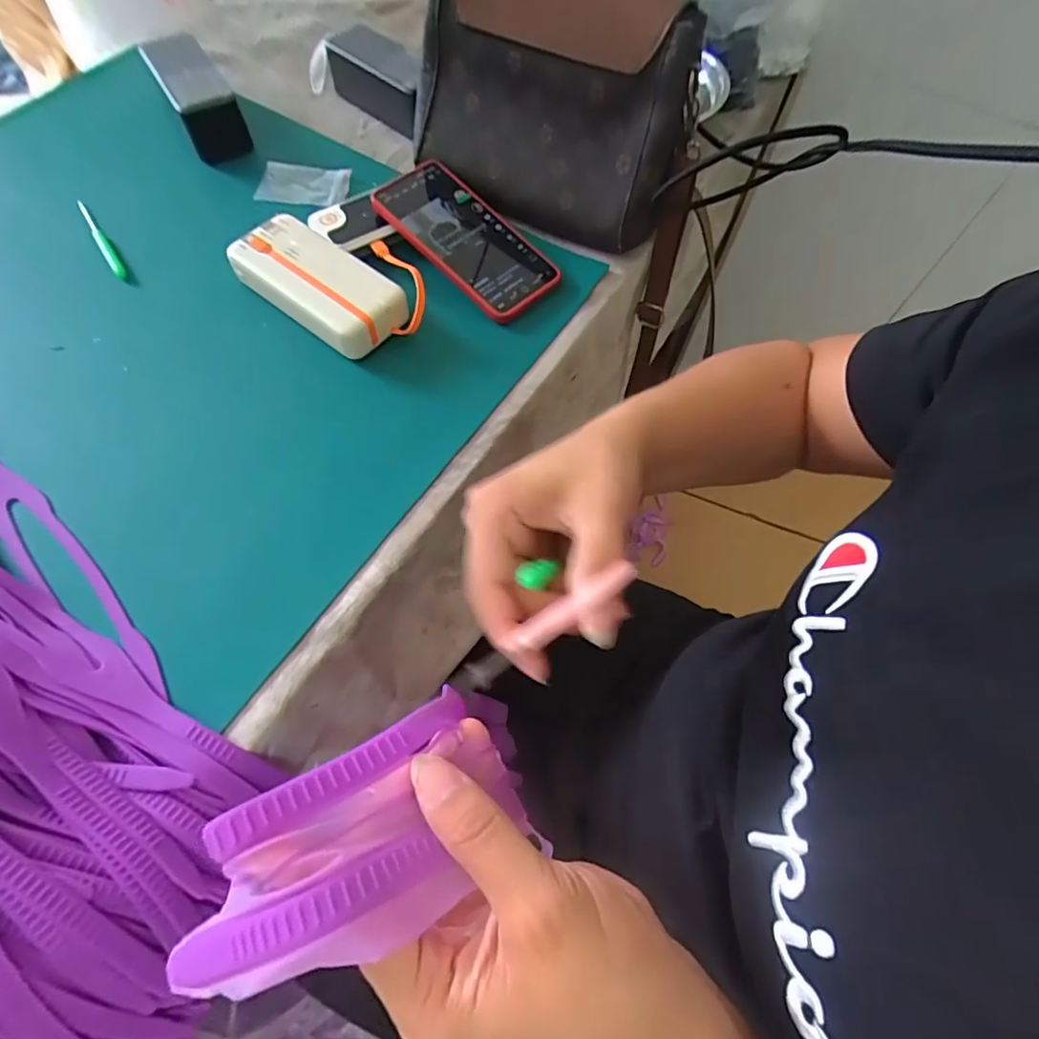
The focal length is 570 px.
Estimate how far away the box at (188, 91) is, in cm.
52.1
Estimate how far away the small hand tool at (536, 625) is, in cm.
22.7
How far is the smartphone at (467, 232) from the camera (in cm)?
47.5
